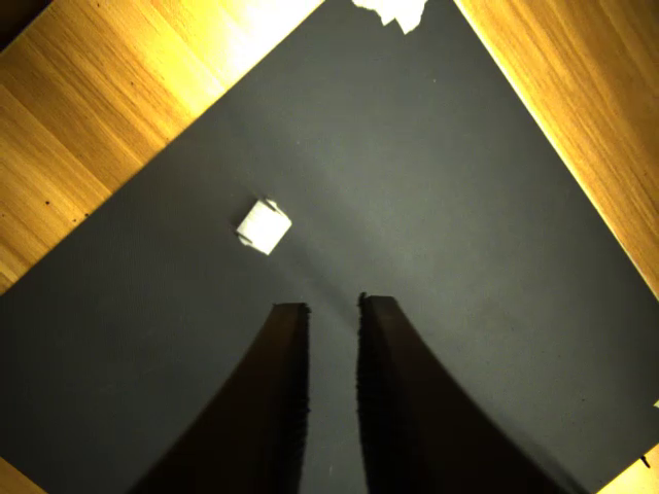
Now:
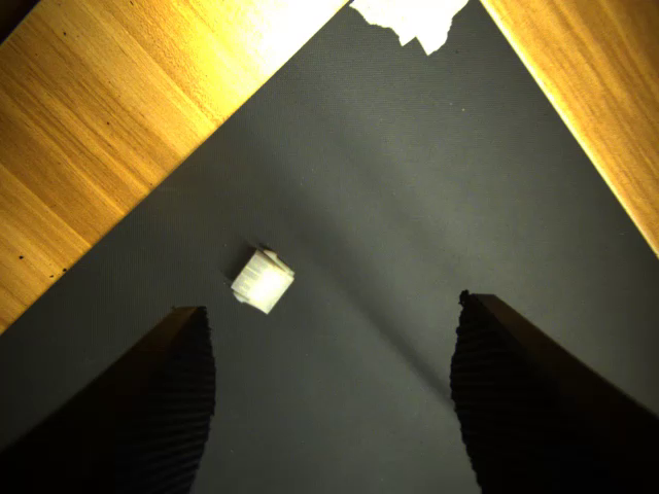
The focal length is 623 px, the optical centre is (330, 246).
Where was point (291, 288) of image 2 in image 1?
[289, 233]
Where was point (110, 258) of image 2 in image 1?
[128, 205]
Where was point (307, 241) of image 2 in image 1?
[303, 193]
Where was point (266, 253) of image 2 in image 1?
[267, 201]
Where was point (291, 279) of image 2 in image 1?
[289, 224]
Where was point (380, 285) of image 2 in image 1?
[367, 234]
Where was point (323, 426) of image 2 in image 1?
[316, 360]
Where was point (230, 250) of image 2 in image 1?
[235, 200]
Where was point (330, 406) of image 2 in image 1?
[321, 341]
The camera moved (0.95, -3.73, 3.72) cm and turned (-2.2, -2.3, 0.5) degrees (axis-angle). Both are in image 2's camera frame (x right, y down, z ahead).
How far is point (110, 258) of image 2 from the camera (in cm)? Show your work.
Match in image 1: (128, 205)
Lens distortion: small
Without the rotation = (128, 205) rotated by (2.2, 2.3, -0.5) degrees = (154, 183)
Disparity in y = 183 - 258 = -75 px
Pixels from centre = 183 - 246 = -63 px
Depth = (focal length * move down - pixels from centre * move ahead) / disparity = (623 * (-3.73) - (-63) * 3.72) / (-75) = (-2323.79 - (-234.36)) / (-75) = -2089.43 / (-75) = 27.9 cm
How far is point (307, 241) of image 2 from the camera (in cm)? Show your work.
Match in image 1: (303, 193)
Lens distortion: small
Without the rotation = (303, 193) rotated by (2.2, 2.3, -0.5) degrees = (327, 169)
Disparity in y = 169 - 241 = -72 px
Pixels from centre = 169 - 246 = -77 px
Depth = (focal length * move down - pixels from centre * move ahead) / disparity = (623 * (-3.73) - (-77) * 3.72) / (-72) = (-2323.79 - (-286.44)) / (-72) = -2037.35 / (-72) = 28.3 cm
